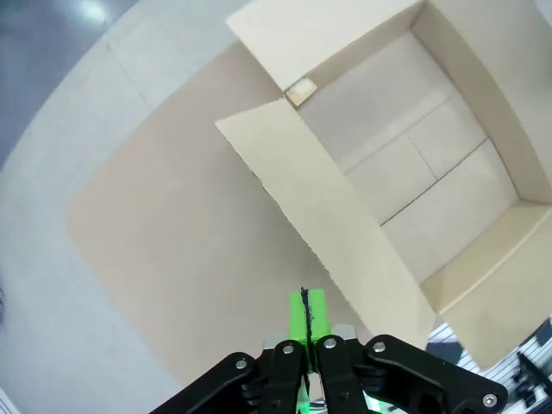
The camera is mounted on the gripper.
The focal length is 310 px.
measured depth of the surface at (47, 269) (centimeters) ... 59.3
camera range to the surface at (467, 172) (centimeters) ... 43.0
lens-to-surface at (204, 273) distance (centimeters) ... 50.4
